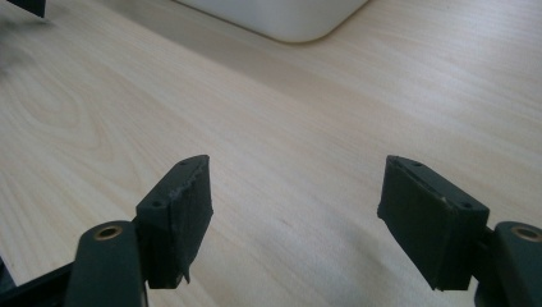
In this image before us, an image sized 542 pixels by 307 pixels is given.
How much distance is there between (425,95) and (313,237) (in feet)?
0.371

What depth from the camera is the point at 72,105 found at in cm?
19.2

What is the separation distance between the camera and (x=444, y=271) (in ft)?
0.226

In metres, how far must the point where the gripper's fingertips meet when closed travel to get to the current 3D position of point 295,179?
0.032

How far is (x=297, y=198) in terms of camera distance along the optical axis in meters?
0.138

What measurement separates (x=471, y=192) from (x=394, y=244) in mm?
48

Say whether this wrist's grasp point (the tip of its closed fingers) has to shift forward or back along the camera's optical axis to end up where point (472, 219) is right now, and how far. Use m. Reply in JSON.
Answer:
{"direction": "back", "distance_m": 0.048}

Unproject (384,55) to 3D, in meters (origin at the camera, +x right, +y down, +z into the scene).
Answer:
(0.079, -0.068, 0.193)

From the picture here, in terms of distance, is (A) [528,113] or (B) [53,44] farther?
(B) [53,44]

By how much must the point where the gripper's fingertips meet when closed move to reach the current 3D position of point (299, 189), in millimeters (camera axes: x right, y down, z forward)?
(6, 12, 28)

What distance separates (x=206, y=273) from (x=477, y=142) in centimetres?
15.2

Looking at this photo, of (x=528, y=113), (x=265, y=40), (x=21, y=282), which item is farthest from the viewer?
(x=265, y=40)

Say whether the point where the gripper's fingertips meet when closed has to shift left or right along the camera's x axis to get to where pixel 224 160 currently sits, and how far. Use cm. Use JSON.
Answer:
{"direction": "left", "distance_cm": 3.4}

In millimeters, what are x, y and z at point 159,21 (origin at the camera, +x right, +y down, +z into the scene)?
(-100, -118, 247)

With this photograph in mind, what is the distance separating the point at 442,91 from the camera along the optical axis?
0.557 ft

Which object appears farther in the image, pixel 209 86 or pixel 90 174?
pixel 209 86

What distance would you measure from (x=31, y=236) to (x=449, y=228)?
0.180 m

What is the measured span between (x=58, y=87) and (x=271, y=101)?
0.163m

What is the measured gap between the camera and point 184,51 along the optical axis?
21.7 centimetres

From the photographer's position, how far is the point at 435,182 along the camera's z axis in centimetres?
7.7

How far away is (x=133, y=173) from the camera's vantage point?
0.507 ft

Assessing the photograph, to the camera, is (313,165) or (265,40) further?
(265,40)

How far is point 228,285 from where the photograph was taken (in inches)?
4.61

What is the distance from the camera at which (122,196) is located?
0.481 ft

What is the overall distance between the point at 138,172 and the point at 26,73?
0.514ft

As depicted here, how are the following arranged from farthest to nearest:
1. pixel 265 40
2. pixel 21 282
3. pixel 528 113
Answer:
pixel 265 40
pixel 528 113
pixel 21 282

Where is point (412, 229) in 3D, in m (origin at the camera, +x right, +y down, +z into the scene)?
(0.041, 0.022, 0.080)
